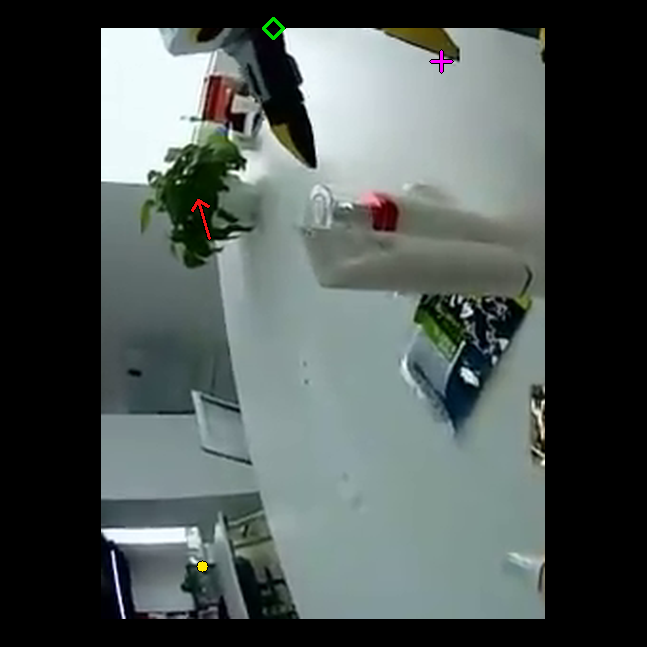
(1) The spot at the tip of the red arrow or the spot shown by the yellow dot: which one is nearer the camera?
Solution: spot at the tip of the red arrow
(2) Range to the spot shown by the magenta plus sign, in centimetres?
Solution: 36
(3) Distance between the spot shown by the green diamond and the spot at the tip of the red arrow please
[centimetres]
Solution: 84
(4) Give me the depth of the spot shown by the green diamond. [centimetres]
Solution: 23
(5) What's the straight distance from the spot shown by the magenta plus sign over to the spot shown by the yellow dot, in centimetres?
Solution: 394
